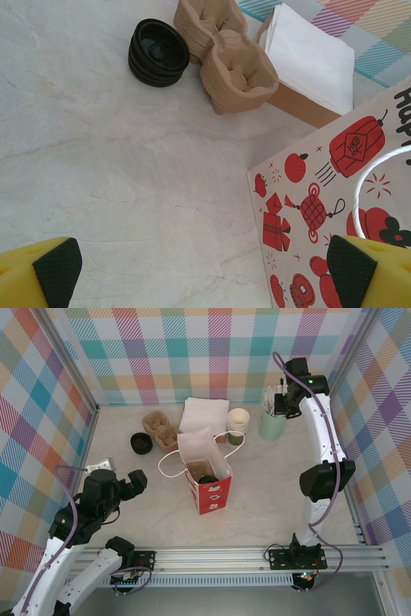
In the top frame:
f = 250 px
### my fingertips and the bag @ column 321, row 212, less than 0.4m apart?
yes

